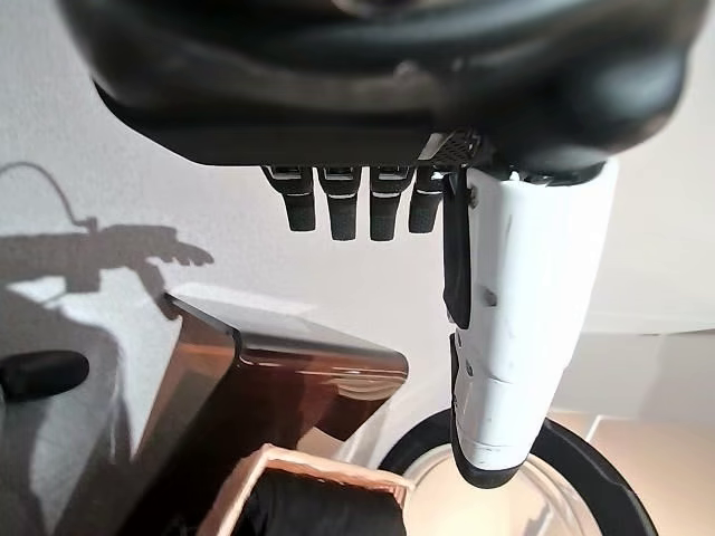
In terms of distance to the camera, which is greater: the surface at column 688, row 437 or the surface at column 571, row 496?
Depth comparison of the surface at column 688, row 437 and the surface at column 571, row 496: the farther is the surface at column 688, row 437.
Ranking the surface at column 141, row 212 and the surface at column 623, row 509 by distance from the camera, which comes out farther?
Of the surface at column 141, row 212 and the surface at column 623, row 509, the more remote from the camera is the surface at column 141, row 212.
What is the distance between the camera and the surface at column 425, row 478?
The distance between the camera and the surface at column 425, row 478 comes out to 537 mm.
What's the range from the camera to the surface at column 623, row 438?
The range from the camera to the surface at column 623, row 438 is 908 mm.
